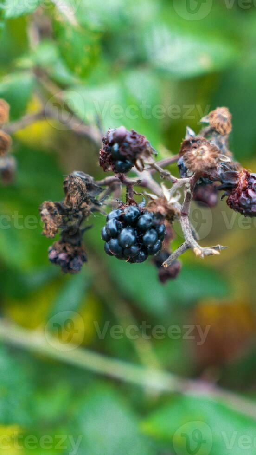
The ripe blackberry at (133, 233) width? 1.7 cm.
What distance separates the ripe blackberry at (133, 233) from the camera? 17.5 cm.
